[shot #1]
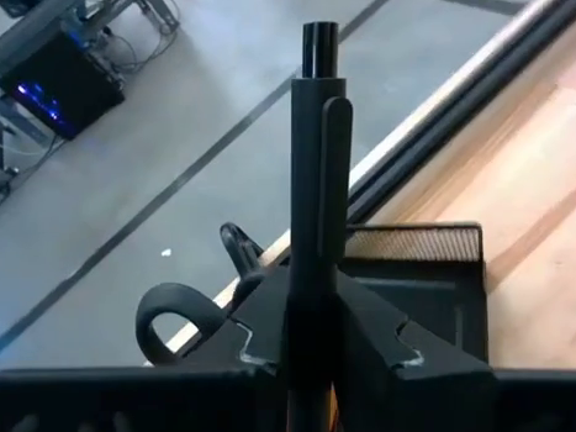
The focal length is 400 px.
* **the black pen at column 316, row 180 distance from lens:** 0.08 m
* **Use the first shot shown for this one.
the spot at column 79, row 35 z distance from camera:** 2.42 m
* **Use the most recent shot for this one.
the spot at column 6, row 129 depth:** 2.79 m
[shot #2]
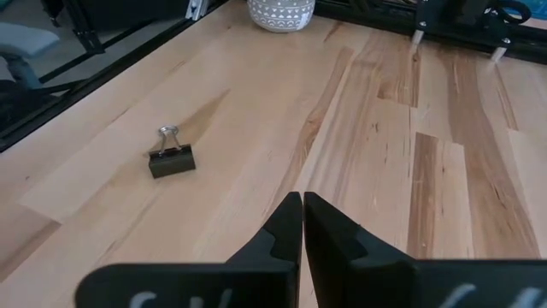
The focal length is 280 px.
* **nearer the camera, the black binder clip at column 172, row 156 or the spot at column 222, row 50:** the black binder clip at column 172, row 156
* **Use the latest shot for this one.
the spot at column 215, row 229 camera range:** 0.19 m
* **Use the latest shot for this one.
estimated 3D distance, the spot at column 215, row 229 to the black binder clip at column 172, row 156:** 0.07 m
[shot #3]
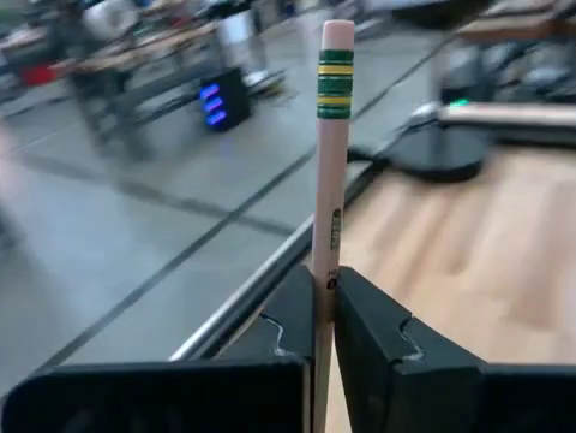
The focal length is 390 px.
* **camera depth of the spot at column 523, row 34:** 1.39 m
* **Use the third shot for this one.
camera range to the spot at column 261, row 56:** 5.10 m
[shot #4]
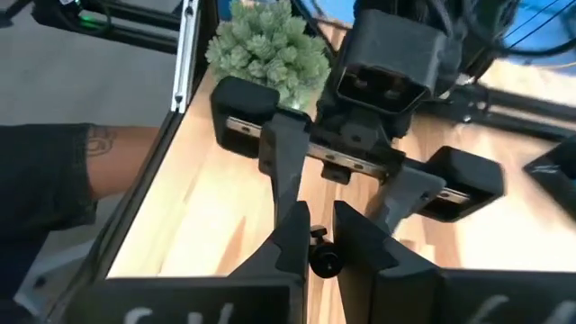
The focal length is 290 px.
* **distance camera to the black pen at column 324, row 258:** 0.09 m
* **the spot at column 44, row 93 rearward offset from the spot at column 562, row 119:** 0.76 m
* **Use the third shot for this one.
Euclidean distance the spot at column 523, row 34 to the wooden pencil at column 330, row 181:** 1.69 m
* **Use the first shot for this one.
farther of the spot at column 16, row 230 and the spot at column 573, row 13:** the spot at column 16, row 230
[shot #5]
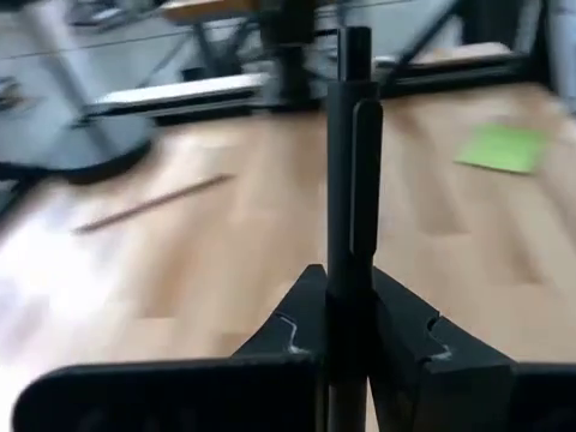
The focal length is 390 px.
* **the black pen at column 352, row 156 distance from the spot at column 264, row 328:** 0.04 m
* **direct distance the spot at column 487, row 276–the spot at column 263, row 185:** 0.27 m
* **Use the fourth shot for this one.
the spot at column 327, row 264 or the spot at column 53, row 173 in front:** the spot at column 327, row 264
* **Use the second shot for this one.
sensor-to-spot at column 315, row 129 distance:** 0.26 m
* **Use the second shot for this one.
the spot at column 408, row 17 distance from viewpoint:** 0.40 m
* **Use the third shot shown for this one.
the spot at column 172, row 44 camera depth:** 3.56 m
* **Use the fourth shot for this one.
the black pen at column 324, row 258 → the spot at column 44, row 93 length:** 1.60 m
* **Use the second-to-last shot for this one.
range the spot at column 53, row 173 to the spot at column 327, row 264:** 0.62 m
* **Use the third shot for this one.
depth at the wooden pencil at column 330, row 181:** 0.09 m
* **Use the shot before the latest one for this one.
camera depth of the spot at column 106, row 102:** 1.24 m
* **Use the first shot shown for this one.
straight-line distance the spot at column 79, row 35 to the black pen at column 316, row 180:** 2.90 m
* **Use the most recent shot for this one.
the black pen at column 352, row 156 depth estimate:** 0.08 m
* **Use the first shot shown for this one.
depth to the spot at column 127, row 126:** 2.34 m
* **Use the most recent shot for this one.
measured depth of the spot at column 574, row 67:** 0.47 m
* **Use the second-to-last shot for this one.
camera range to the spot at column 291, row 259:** 0.06 m
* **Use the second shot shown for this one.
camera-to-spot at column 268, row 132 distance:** 0.25 m
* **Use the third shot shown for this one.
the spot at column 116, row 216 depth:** 2.77 m
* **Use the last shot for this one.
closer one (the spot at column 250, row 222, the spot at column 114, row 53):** the spot at column 250, row 222
